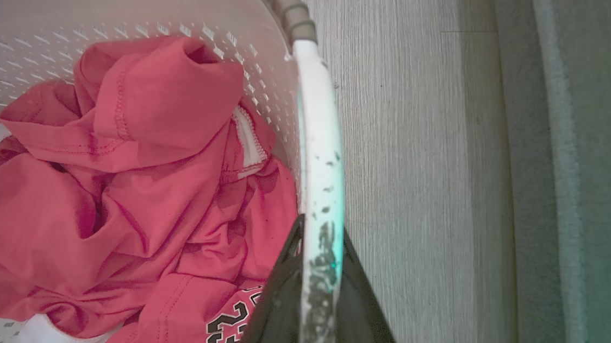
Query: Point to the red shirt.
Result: (105, 200)
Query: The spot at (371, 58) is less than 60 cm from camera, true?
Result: Yes.
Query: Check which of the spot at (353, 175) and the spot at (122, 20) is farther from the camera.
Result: spot at (353, 175)
